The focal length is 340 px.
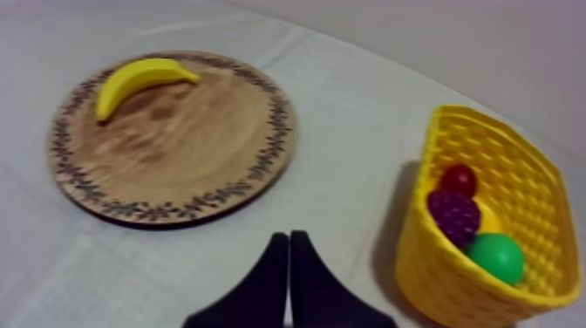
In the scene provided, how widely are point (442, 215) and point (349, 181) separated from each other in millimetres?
115

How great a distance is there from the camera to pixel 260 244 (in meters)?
0.301

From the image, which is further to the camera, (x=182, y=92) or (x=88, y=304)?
(x=182, y=92)

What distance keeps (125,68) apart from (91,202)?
0.644ft

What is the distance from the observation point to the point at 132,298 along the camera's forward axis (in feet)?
0.777

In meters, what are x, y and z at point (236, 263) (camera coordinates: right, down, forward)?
(-0.057, 0.085, 0.283)

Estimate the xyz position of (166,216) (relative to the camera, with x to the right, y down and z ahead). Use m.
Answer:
(-0.122, 0.046, 0.286)

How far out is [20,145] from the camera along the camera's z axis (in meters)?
0.308

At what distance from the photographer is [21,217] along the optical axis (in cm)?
25.1

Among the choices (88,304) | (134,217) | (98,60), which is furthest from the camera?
(98,60)

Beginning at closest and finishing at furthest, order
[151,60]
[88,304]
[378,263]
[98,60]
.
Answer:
[88,304] → [378,263] → [151,60] → [98,60]

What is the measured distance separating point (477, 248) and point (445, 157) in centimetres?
12.6

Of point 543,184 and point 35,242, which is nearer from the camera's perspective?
point 35,242

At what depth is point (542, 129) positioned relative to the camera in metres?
0.566

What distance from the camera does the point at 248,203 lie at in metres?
0.330

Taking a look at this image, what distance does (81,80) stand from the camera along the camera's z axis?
0.409 metres

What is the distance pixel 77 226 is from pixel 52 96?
9.31 inches

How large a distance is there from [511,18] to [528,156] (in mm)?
319

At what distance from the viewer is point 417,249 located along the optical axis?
0.784ft

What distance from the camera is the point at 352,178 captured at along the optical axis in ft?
1.257

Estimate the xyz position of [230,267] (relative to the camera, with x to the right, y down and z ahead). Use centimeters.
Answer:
(-6.2, 8.8, 28.0)

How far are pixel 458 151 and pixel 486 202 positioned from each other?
80 mm
